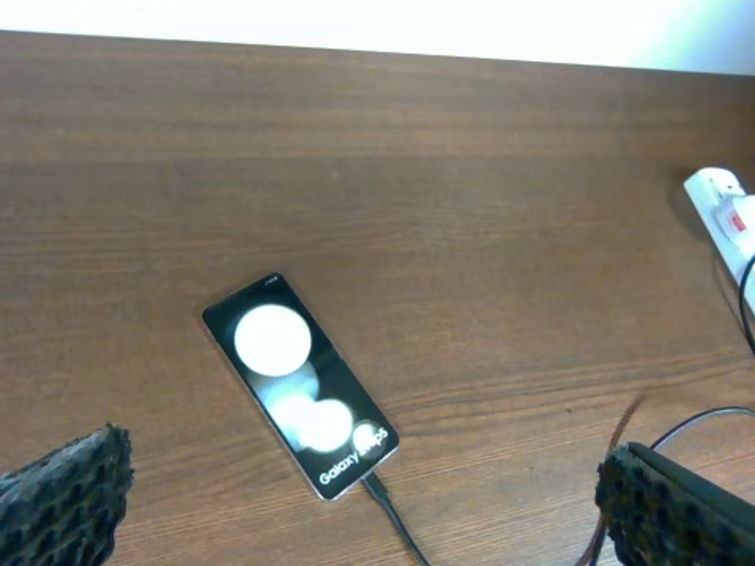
the phone maximum length	0.166m
estimated width of the phone	0.068m
viewer distance to the phone	0.371m
